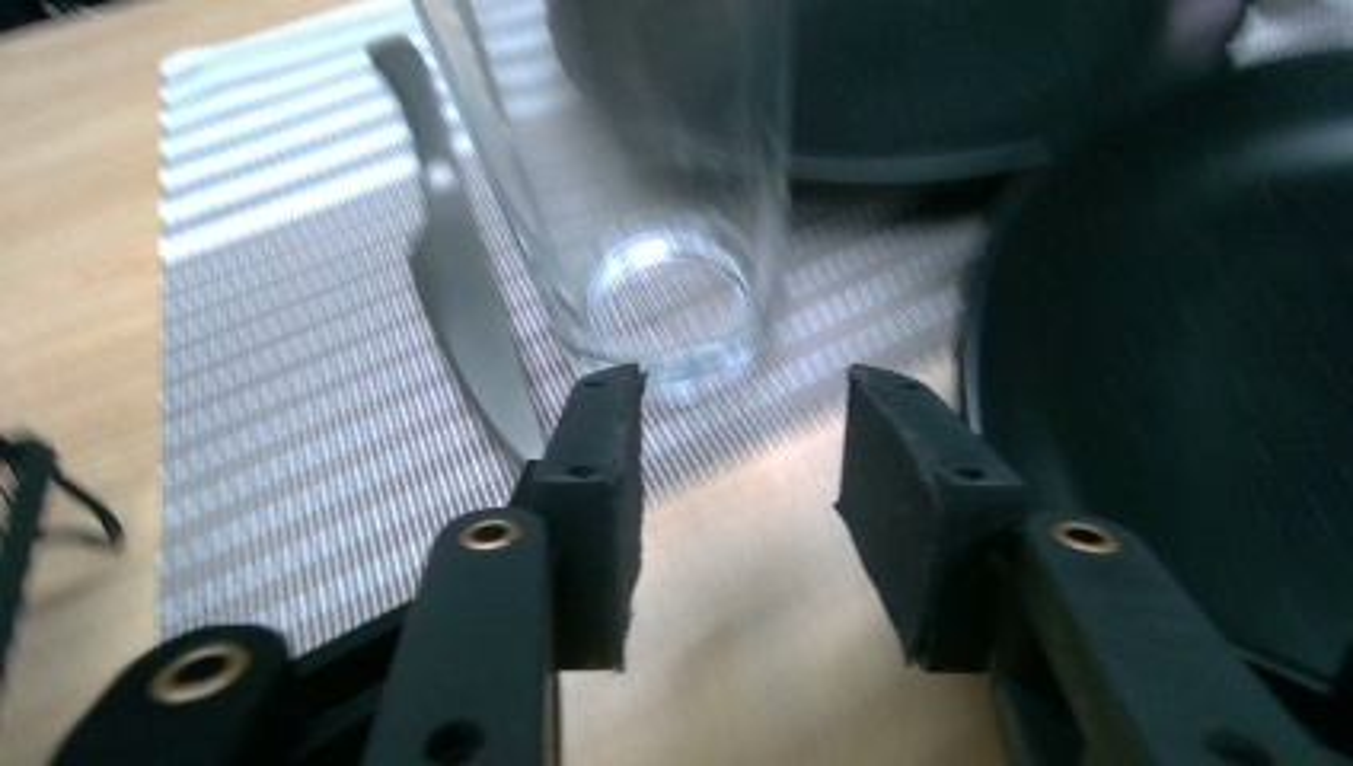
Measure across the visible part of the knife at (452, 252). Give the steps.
True size: about 2.3 cm
Edges: (409, 267), (484, 242)
Apparent size = sqrt((484 - 409)^2 + (267 - 242)^2) = 79 px
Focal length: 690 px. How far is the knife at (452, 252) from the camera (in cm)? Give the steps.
Distance = focal length * true size / apparent size = 690 * 2.3 / 79 = 20.1 cm
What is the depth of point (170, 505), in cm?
16.2
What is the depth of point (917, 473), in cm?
7.7
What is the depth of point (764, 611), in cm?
13.2
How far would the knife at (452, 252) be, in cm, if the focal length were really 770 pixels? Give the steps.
Distance = focal length * true size / apparent size = 770 * 2.3 / 79 = 22.4 cm
